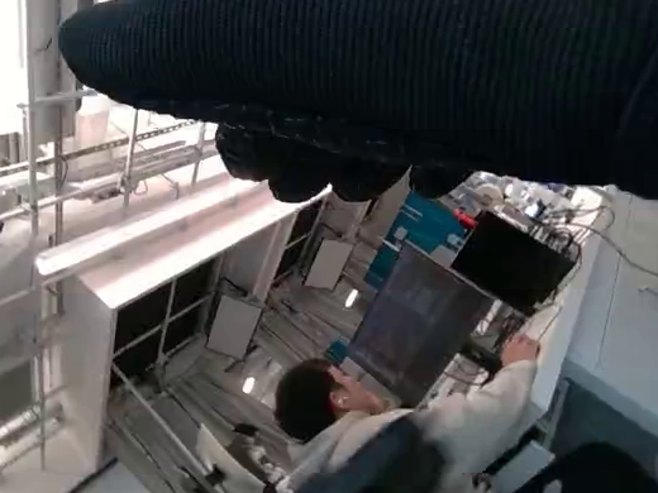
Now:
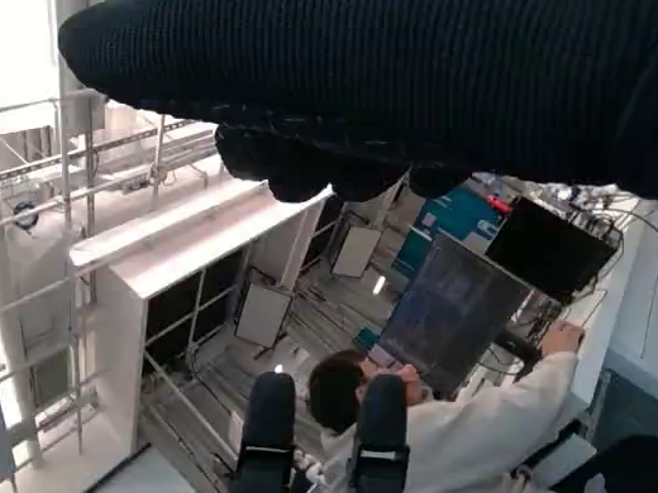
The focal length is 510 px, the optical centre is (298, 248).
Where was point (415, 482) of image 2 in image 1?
hidden
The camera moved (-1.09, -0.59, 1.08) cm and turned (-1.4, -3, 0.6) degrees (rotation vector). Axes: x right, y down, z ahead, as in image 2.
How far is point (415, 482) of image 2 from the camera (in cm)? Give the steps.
Same point in image 1: hidden, so can't triangulate
Estimated depth ≈ 84.1 cm
